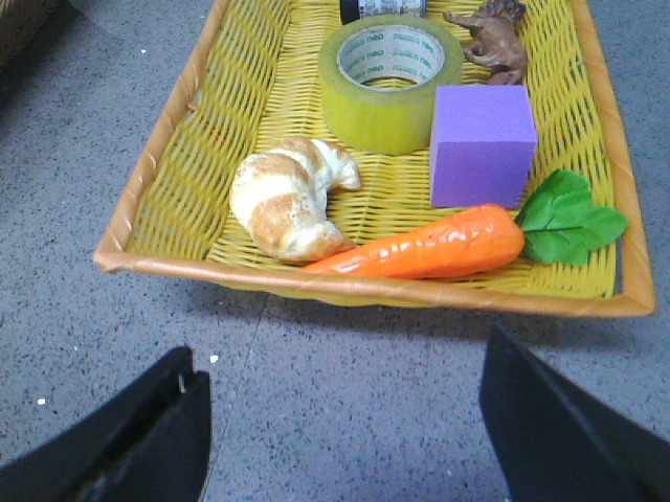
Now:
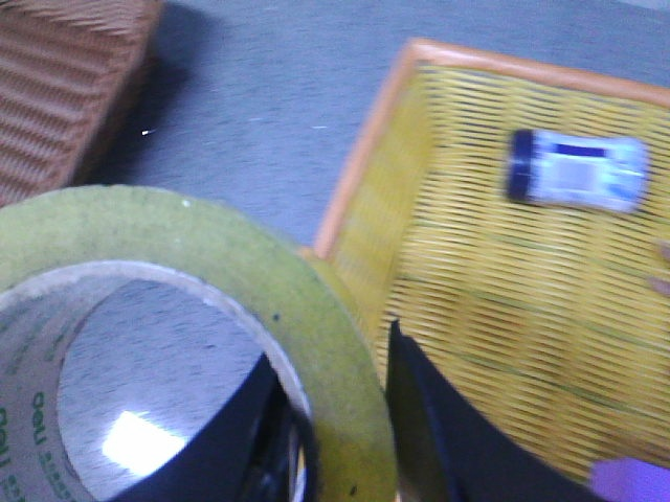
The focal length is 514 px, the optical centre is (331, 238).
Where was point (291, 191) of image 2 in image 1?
[187, 50]
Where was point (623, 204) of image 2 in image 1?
out of view
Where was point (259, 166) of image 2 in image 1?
[158, 40]
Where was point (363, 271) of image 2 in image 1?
[250, 63]
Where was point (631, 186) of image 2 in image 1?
out of view
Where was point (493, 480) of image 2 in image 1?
on the gripper
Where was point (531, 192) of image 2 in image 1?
out of view
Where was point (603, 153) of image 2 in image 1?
out of view
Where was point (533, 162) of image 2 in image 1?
out of view
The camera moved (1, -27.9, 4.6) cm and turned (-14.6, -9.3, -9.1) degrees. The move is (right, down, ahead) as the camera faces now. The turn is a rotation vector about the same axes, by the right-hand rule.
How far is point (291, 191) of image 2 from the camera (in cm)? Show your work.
Match in image 1: (187, 50)
Lens distortion: small
With the camera's turn undone = (187, 50) rotated by (14.6, 9.3, 9.1) degrees = (306, -126)
Parallax in y = -126 - 191 = -317 px
Pixels from centre = -126 - 238 = -364 px
Depth = (focal length * move down - pixels from centre * move ahead) / parallax = (514 * (-27.9) - (-364) * 4.6) / (-317) = (-14340.6 - (-1674.4)) / (-317) = -12666.2 / (-317) = 40.0 cm
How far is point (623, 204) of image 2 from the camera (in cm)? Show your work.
Match in image 1: out of view, so can't triangulate
Estimated depth ≈ 33.0 cm
